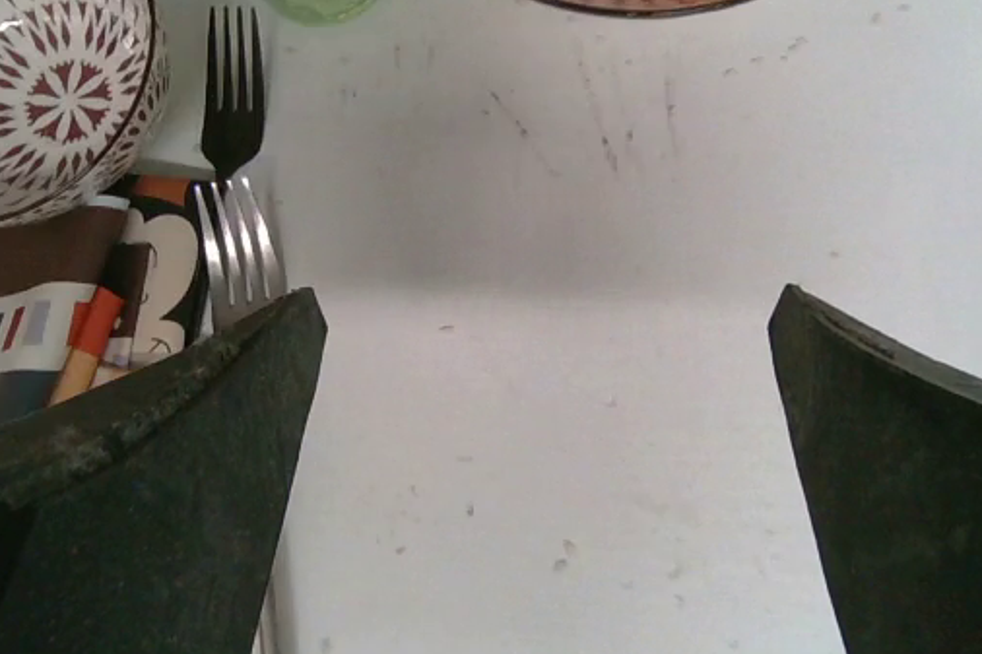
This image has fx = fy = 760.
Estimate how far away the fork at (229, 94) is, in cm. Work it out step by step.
True span ≈ 2.3 cm
Edges: (206, 94), (264, 94)
Span in the image = 264 − 206 = 58 px
Depth = focal length × true span ÷ span in the image = 760 × 2.3 ÷ 58 = 30.1 cm
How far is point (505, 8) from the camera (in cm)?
30.3
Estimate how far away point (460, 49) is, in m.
0.298
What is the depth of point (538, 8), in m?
0.302
